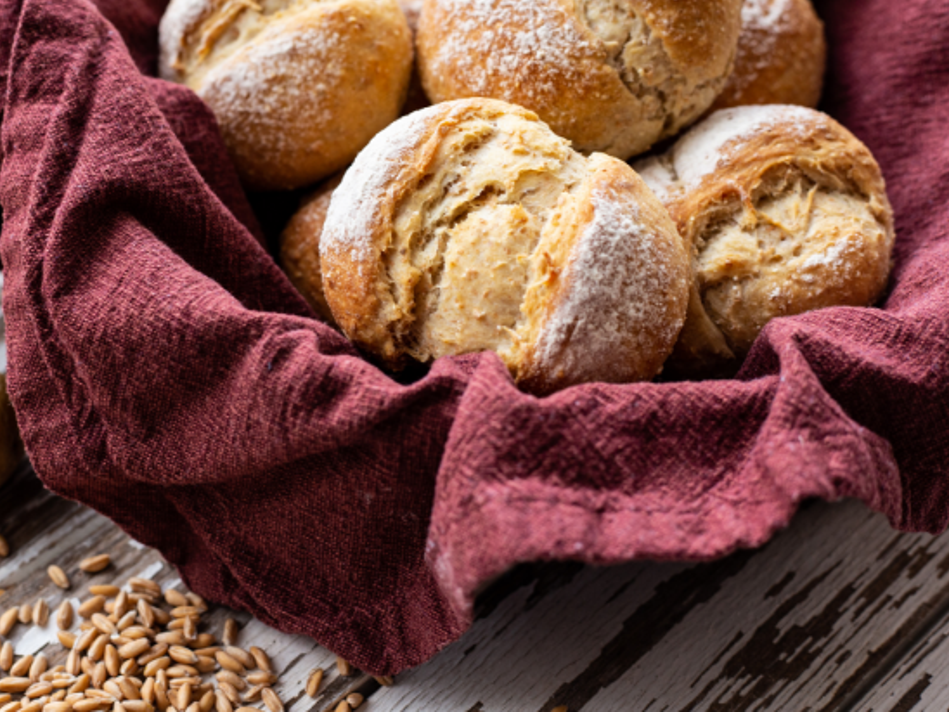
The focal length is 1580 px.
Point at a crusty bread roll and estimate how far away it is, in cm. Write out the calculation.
Pixel: (503, 252)
Edge pixels: (329, 203), (683, 300)
Apparent size = sqrt((683 - 329)^2 + (300 - 203)^2) = 367 px
Actual size ≈ 8.5 cm
Depth = focal length * actual size / apparent size = 1580 * 8.5 / 367 = 36.6 cm
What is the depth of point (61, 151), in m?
0.385
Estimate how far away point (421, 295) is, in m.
0.374
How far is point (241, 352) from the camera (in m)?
0.356
